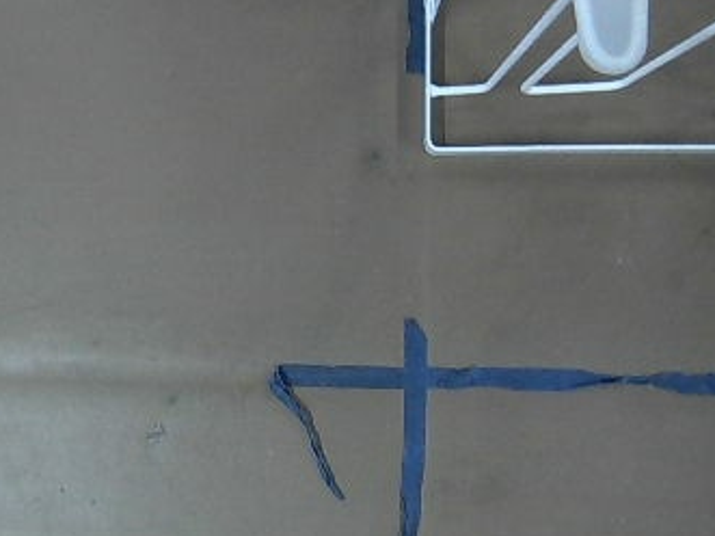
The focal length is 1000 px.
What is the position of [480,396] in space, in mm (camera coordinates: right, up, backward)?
(54, -57, -454)

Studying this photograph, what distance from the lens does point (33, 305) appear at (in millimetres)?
453

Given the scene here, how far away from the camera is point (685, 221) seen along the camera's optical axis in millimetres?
457

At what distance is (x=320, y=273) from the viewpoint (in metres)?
0.455

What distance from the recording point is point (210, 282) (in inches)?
17.88

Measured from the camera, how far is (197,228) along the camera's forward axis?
455 mm

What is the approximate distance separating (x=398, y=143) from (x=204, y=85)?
0.092 metres

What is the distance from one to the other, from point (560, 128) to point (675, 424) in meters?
0.138

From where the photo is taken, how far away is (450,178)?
456 millimetres

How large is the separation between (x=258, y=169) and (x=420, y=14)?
99 mm

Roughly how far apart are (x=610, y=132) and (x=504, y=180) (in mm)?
49

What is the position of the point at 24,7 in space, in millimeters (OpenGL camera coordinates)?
(-154, 121, -456)

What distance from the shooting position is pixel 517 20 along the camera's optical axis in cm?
45.7

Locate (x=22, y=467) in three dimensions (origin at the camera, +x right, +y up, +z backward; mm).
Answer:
(-155, -93, -451)

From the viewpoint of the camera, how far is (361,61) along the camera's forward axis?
45.7 centimetres

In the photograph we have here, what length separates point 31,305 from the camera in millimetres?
453

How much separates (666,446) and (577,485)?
0.041 metres

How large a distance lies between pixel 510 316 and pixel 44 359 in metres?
0.213
